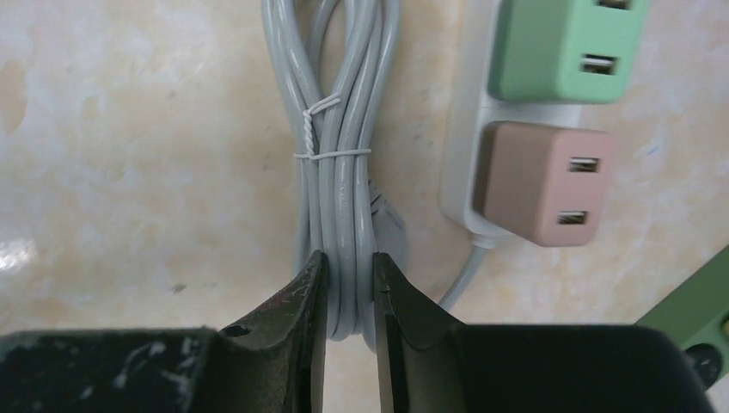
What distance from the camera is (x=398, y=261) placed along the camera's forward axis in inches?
7.81

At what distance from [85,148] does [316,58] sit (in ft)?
0.358

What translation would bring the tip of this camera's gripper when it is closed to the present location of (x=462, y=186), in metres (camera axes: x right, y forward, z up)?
(0.048, 0.017, 0.031)

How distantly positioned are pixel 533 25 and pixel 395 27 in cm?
5.2

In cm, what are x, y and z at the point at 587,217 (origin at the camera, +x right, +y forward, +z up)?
(7.6, 12.6, -0.3)

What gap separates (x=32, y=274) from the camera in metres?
0.171

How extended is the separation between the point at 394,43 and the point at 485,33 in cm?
3.7

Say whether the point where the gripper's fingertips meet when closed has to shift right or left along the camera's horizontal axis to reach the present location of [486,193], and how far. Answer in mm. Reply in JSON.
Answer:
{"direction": "right", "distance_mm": 54}

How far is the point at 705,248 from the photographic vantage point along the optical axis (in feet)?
0.779

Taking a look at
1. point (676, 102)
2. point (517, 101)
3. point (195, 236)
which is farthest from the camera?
point (676, 102)

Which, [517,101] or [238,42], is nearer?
[517,101]

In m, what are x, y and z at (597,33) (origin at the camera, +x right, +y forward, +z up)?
(0.068, 0.108, 0.051)

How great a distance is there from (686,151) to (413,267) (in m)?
0.175

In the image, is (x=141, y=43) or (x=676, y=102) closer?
(x=141, y=43)

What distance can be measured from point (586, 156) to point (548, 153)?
0.041ft

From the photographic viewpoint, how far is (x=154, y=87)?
16.0 centimetres

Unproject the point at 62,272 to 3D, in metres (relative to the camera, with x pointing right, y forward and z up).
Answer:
(-0.143, 0.173, -0.030)

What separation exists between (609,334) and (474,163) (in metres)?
0.130

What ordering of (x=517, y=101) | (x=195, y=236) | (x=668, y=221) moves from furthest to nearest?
(x=668, y=221) → (x=195, y=236) → (x=517, y=101)

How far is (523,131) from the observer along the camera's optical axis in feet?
0.430

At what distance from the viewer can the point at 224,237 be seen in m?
0.182

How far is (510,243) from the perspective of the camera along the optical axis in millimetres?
211

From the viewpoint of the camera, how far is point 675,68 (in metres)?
0.200

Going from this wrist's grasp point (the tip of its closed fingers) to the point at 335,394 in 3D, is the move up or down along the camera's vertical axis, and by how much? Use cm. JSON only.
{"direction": "down", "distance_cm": 8.8}

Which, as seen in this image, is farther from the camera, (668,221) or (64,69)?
(668,221)

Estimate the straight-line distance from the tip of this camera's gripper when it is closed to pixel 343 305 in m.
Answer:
0.019

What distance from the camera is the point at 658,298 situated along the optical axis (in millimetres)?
242
